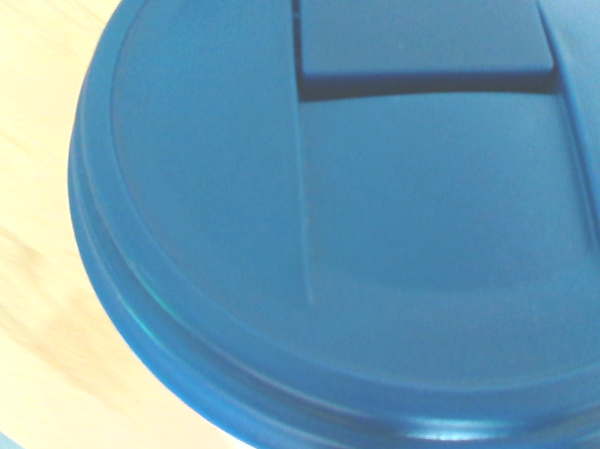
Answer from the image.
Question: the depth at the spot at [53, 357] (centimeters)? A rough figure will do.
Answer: 39 centimeters.

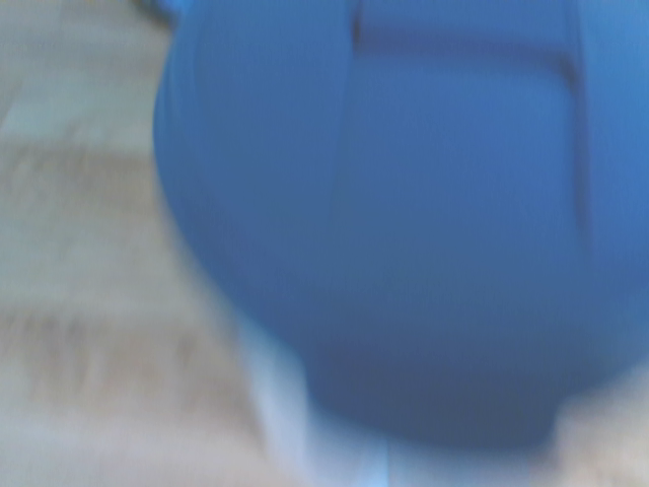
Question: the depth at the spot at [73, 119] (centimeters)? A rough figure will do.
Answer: 38 centimeters.

